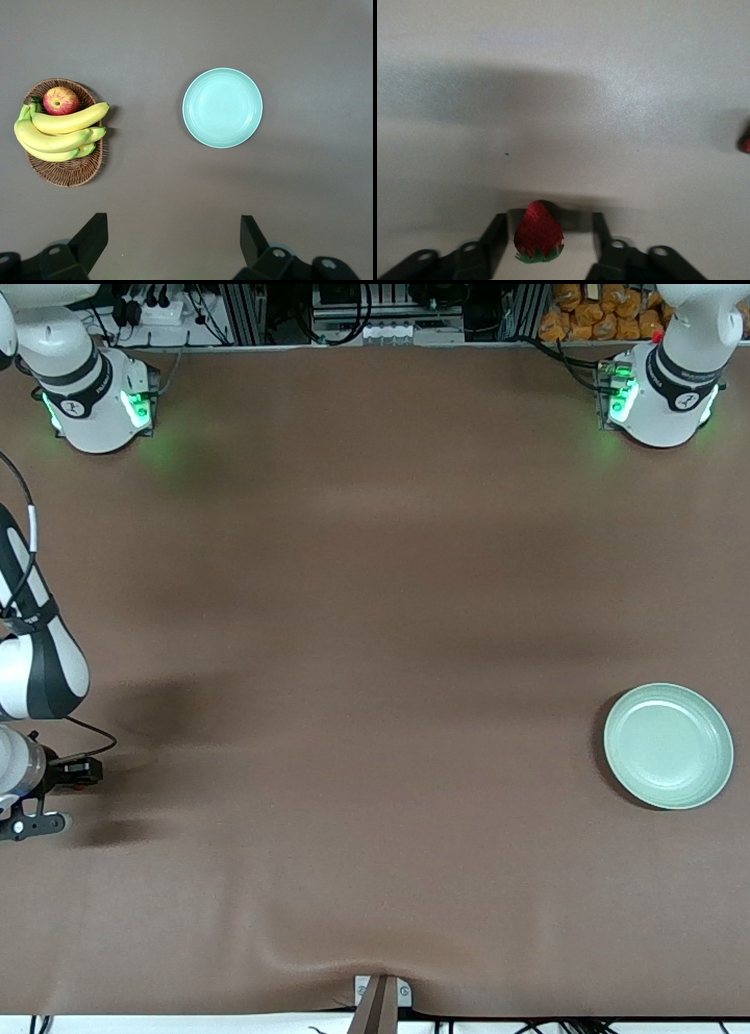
Query: In terms of distance from the camera, does pixel 465,222 exceed pixel 630,264?
Result: Yes.
Query: In terms of distance from the camera, does pixel 673,232 exceed the red strawberry near 539,230?
Result: Yes.
Query: How far off is pixel 667,46 from whoever took this picture? Answer in a sentence.
Result: Its depth is about 5.5 in.
